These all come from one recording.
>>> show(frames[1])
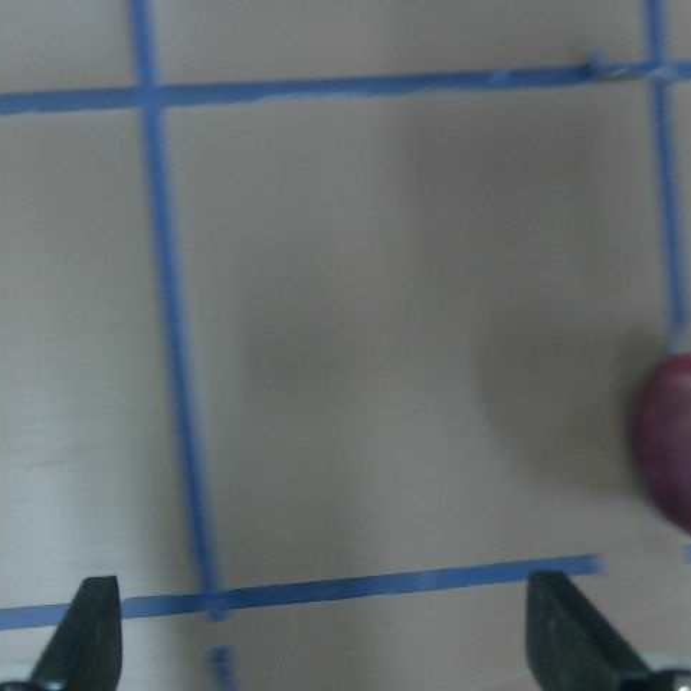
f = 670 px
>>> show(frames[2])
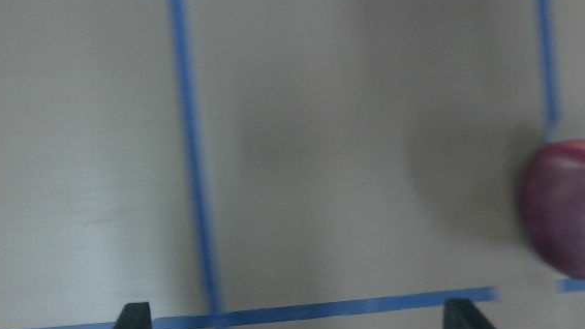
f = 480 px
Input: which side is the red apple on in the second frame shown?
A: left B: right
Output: B
